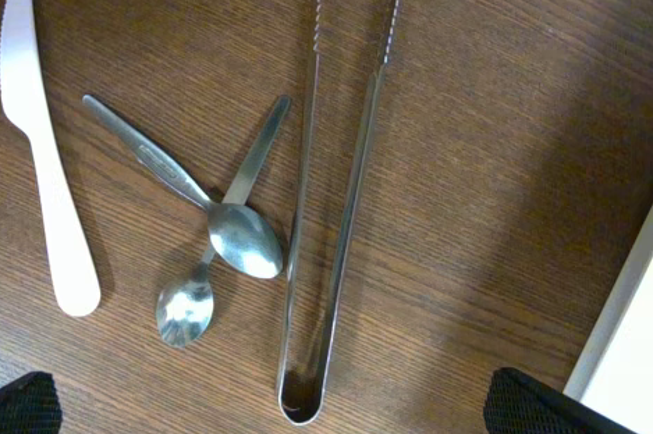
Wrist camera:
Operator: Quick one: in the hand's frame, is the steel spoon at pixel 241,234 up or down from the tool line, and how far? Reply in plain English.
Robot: The up/down move of the end effector in its own frame that lines it up with the steel spoon at pixel 241,234 is 2.5 cm down.
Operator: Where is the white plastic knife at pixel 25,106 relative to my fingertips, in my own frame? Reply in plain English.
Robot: 12.6 cm left, 3.1 cm up and 16.1 cm forward in the hand's frame.
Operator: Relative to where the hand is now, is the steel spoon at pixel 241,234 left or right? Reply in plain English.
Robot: I'd say left.
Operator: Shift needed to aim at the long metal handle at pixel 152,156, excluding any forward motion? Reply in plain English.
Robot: Slide 6.2 cm left and 0.7 cm up.
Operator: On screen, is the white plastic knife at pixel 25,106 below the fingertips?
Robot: No.
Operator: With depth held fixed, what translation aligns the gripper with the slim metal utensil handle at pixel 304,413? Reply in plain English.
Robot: Needs 1.5 cm right and 11.1 cm down to point at the slim metal utensil handle at pixel 304,413.
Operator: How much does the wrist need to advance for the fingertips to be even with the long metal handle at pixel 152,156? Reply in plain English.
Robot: Around 15.4 cm to go.
